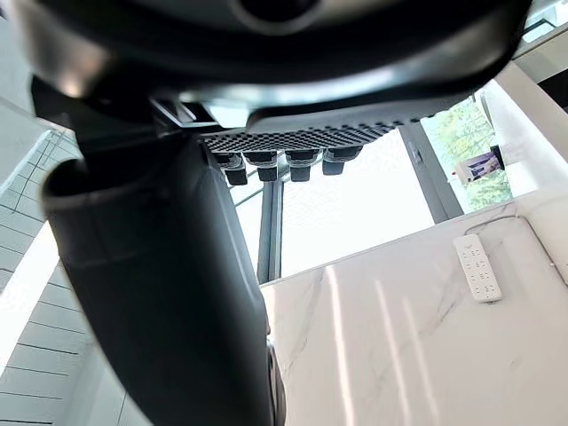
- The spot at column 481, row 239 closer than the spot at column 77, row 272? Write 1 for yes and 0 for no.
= 0
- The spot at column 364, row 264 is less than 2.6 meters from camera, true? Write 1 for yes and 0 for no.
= 1
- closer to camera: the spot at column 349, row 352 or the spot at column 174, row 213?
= spot at column 174, row 213
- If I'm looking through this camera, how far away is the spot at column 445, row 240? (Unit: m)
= 0.926
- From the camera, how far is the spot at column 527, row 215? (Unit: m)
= 0.796
